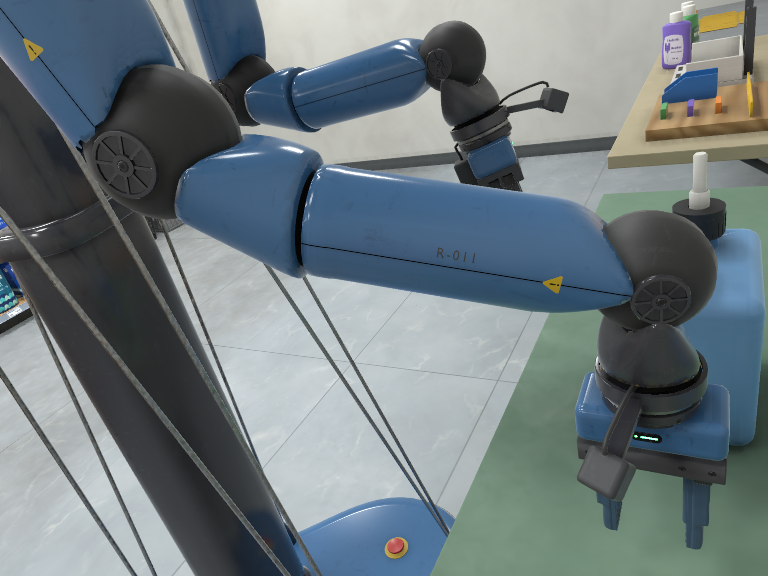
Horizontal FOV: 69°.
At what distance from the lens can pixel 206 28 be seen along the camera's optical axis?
712 millimetres

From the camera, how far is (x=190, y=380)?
76.4cm

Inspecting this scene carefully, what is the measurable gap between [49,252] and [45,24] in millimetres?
360

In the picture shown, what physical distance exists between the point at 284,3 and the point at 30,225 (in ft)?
14.353

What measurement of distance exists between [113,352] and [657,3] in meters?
3.725

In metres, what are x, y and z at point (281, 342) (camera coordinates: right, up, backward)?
(-0.460, -0.245, -2.491)

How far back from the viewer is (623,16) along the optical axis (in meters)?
3.376

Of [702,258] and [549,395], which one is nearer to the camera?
[702,258]

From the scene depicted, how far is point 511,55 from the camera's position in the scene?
3.787 meters

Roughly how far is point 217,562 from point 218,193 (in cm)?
69.8

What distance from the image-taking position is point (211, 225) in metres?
0.346

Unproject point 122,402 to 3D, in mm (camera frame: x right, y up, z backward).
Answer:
(-327, -143, -694)

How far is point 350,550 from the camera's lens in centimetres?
111.6

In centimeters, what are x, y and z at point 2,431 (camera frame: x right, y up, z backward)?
(-163.1, -61.4, -237.3)

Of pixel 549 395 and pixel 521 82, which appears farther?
pixel 521 82

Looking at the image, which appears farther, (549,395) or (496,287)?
(549,395)

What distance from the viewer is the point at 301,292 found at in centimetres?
291.2

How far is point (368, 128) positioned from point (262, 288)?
81.92 inches

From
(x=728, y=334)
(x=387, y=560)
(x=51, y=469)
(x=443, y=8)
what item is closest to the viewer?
(x=728, y=334)

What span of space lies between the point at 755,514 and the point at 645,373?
0.887 ft

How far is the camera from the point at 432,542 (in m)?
1.089

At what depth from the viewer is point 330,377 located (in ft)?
7.077

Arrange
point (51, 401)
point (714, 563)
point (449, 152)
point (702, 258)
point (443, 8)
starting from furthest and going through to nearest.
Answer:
point (449, 152)
point (443, 8)
point (51, 401)
point (714, 563)
point (702, 258)
